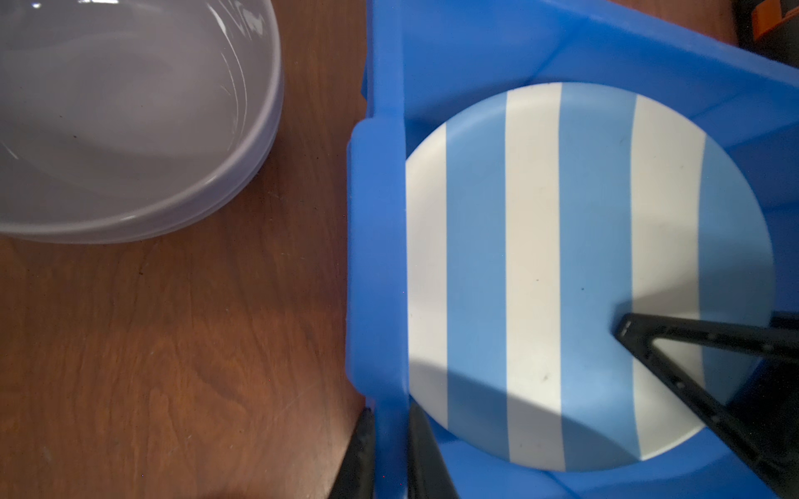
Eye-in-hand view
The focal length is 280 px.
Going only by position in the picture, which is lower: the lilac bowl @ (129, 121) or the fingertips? the fingertips
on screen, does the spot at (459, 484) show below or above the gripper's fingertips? below
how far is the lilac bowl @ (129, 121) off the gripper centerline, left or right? left 0.148 meters
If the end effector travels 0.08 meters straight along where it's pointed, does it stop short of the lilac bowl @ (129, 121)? yes
